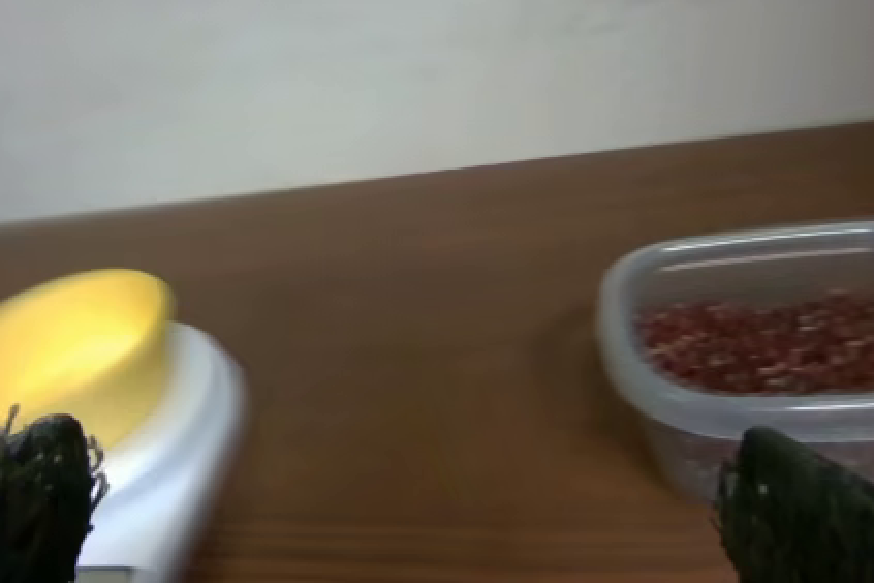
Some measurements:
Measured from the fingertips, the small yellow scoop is 35.5 centimetres away.
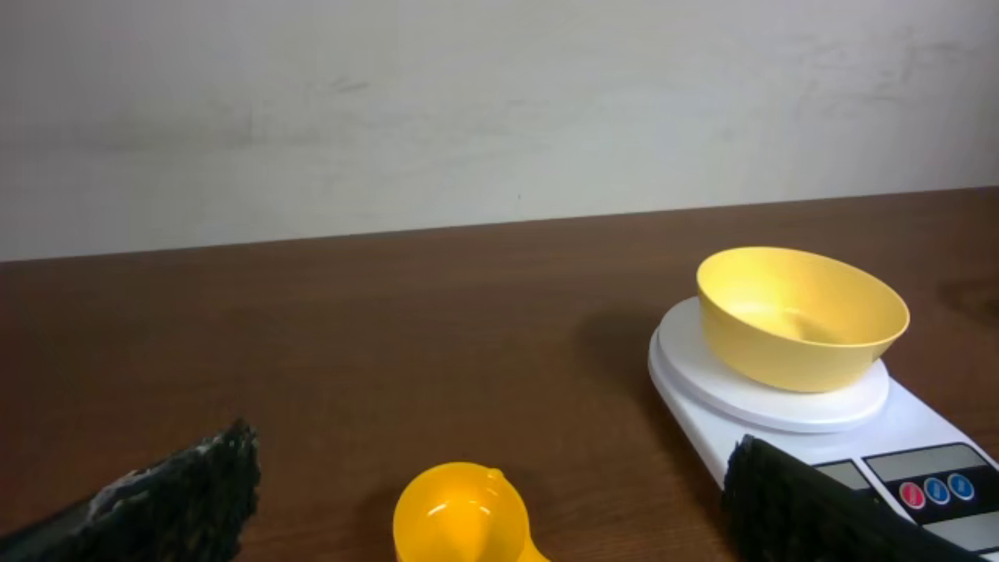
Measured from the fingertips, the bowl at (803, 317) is 34.7 centimetres away.
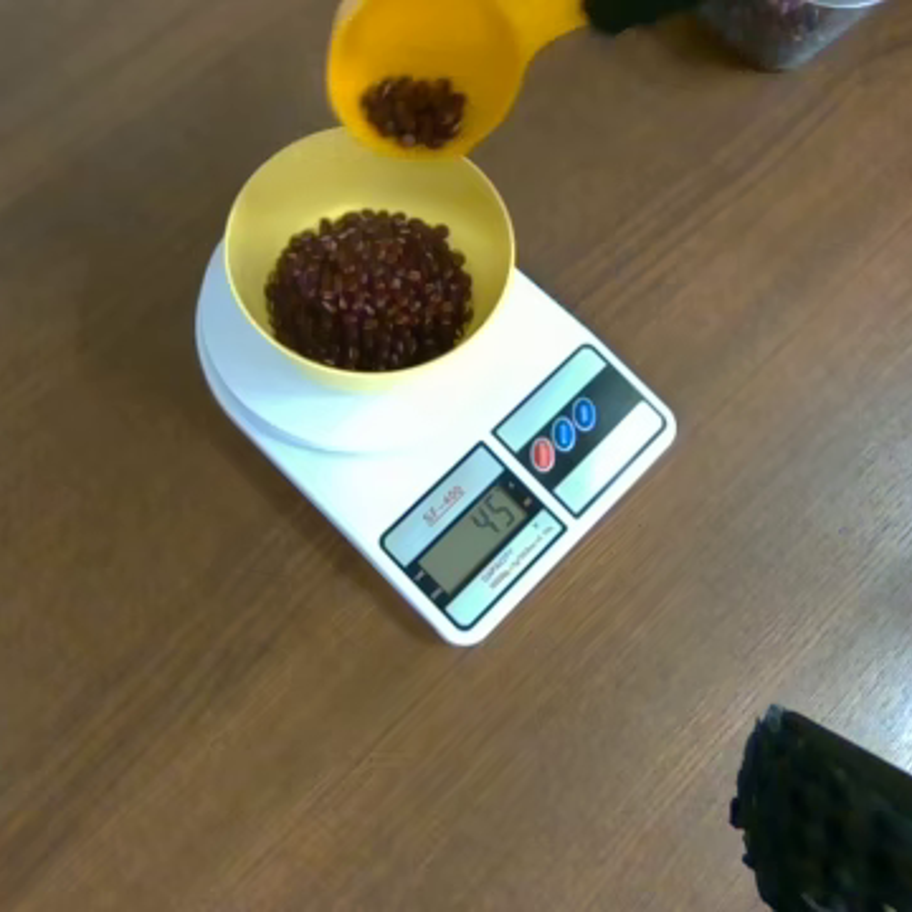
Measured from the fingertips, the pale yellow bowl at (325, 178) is 32.4 centimetres away.
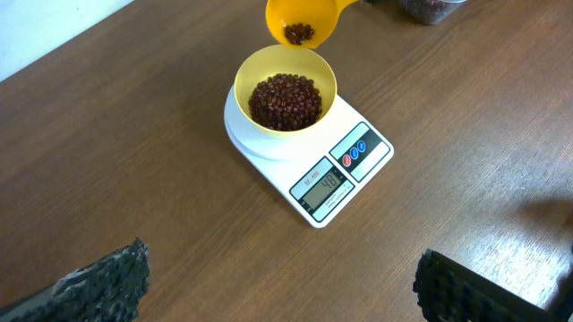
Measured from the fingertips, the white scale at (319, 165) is 28.3 centimetres away.
